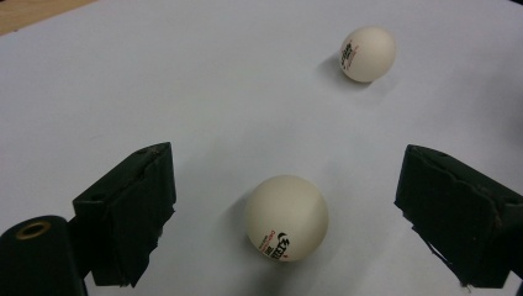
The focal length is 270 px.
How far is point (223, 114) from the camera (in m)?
0.19
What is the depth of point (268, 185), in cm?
12.2
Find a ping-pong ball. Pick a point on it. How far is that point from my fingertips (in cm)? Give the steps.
Where the fingertips would meet: pixel (284, 166), depth ≈ 11.4 cm
Ping-pong ball: pixel (285, 211), depth ≈ 11.2 cm
Ahead = object depth - fingertip depth = 11.2 - 11.4 = -0.2 cm
Right of the fingertips ≈ 0.0 cm
Down from the fingertips ≈ 1.9 cm
Straight-line distance = √(ahead² + right² + down²) = √((-0.2)² + 0.0² + 1.9²) = 1.9 cm
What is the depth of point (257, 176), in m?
0.16
